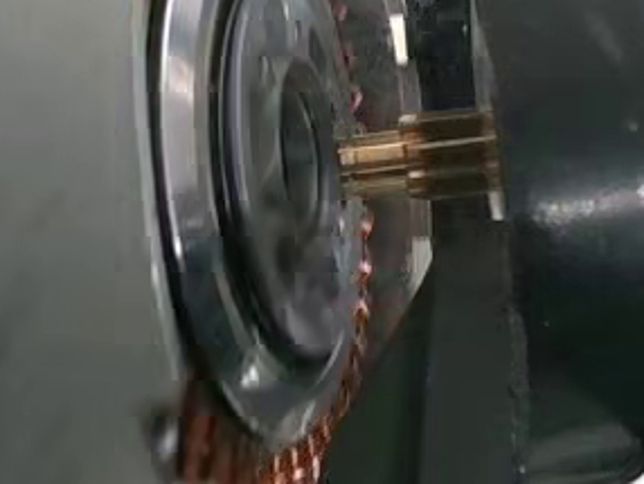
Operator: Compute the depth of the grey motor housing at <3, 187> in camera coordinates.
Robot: Approx. 6.5cm.
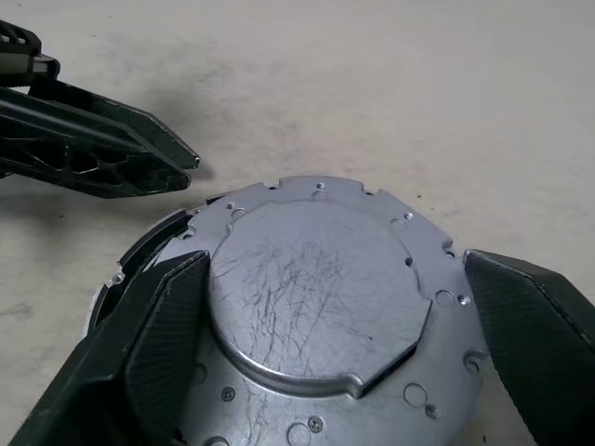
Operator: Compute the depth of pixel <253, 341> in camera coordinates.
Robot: Approx. 8.0cm.
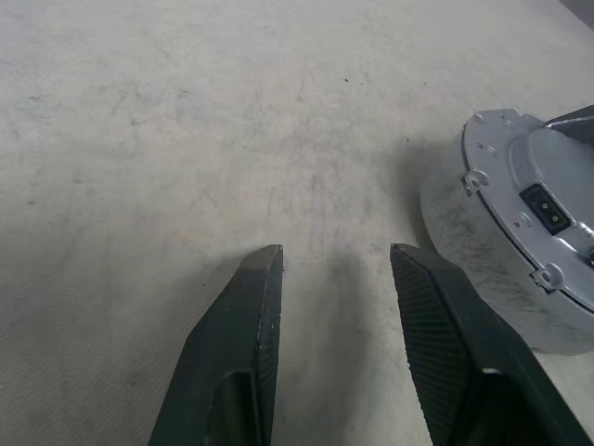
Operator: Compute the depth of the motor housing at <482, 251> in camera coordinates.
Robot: Approx. 10.0cm.
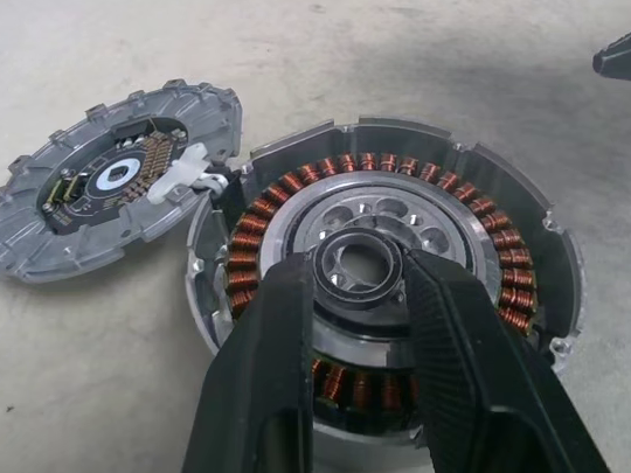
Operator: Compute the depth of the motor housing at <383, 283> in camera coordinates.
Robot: Approx. 10.6cm.
